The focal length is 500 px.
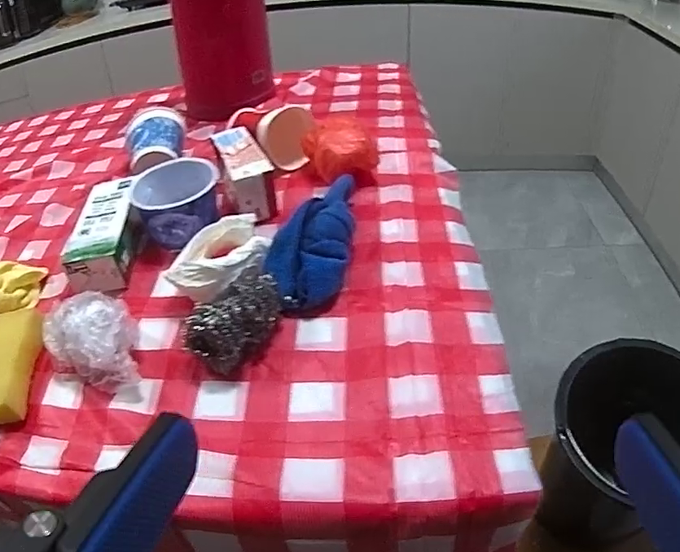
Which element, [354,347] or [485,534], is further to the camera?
[354,347]

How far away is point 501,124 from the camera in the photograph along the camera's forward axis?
1938mm

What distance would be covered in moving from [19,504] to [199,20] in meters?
0.546

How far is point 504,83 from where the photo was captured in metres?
1.805

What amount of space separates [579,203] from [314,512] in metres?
1.984

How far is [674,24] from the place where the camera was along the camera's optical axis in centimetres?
137.2

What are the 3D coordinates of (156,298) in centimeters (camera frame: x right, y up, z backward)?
(-15.0, -1.8, -38.7)

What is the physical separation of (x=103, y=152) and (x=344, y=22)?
134.9cm

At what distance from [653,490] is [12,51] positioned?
241.7 cm

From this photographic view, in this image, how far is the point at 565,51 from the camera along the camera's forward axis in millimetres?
1689

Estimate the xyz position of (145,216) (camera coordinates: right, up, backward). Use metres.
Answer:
(-0.171, 0.051, -0.410)

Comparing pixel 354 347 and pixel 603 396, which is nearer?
pixel 354 347

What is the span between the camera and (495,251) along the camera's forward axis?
1712mm

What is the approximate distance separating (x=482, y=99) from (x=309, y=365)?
1.817 meters

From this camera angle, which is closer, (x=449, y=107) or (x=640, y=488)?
(x=640, y=488)

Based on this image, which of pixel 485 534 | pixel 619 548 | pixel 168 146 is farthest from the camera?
pixel 619 548

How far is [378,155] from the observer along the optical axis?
1.547 ft

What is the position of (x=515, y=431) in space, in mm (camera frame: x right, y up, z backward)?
(104, -94, -277)

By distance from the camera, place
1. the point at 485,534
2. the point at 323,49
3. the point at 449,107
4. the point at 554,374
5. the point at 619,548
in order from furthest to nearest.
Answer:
the point at 449,107 → the point at 323,49 → the point at 554,374 → the point at 619,548 → the point at 485,534

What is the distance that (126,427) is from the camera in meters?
0.297

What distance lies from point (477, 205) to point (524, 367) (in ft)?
2.628

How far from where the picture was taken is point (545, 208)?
1.883 m

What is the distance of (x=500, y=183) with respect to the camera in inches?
80.01
